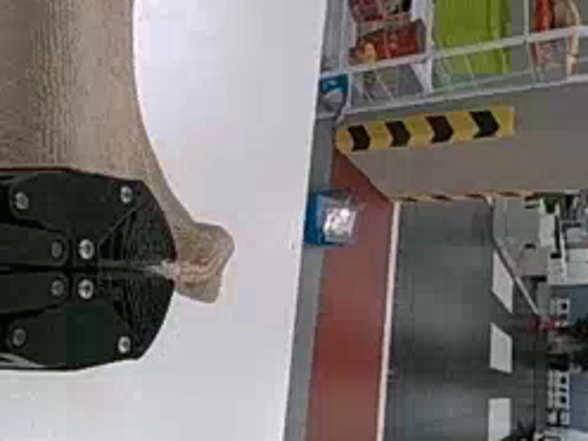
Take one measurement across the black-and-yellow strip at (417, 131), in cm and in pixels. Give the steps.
Real size ≈ 79.4 cm
Endpoints: (337, 141), (513, 120)
Size in the image = √((513 - 337)² + (141 - 120)²) = 177 px
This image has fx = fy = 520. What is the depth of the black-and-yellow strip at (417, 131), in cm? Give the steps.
Distance from the camera = focal length · real size / size in the image = 520 · 79.4 / 177 = 233.3 cm
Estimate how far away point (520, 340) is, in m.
8.640
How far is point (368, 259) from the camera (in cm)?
281.6
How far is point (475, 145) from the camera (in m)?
2.297
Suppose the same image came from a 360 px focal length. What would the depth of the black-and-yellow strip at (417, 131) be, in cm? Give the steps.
Distance from the camera = focal length · real size / size in the image = 360 · 79.4 / 177 = 161.5 cm
